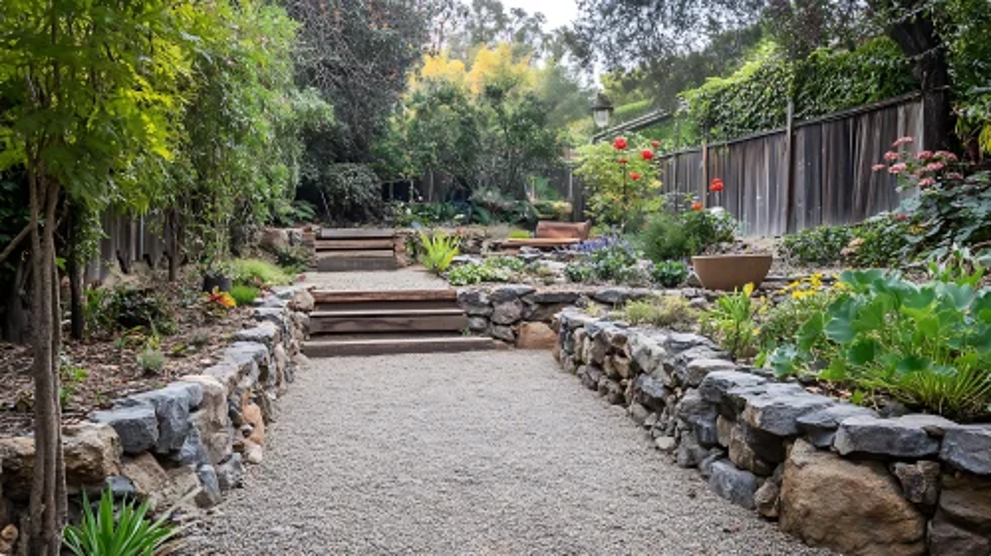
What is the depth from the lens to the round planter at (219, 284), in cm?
615.6
